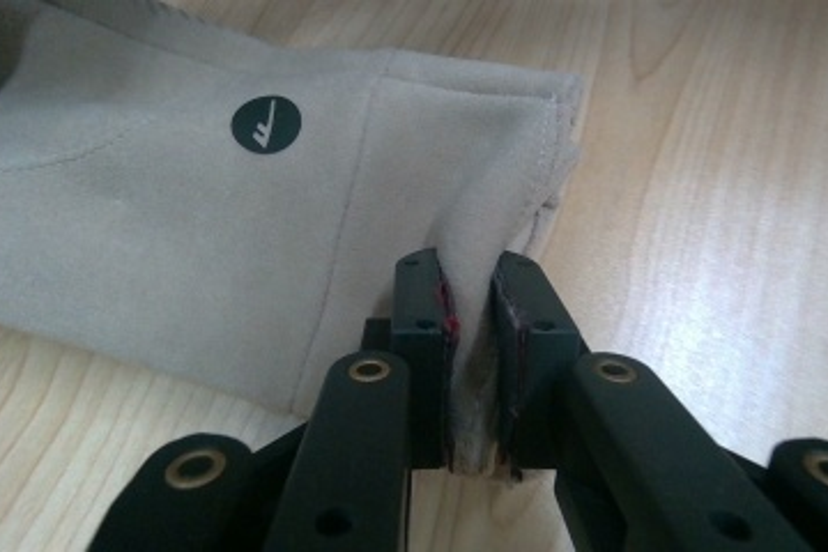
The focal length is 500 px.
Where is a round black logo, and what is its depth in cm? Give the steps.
Pixel: (265, 125)
Opposite edges: (233, 125), (300, 125)
Apparent size = 300 - 233 = 67 px
True size ≈ 1.9 cm
Distance from the camera = focal length · true size / apparent size = 500 · 1.9 / 67 = 14.2 cm
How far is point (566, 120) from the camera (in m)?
0.129
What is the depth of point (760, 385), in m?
0.111
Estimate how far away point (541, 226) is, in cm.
12.1
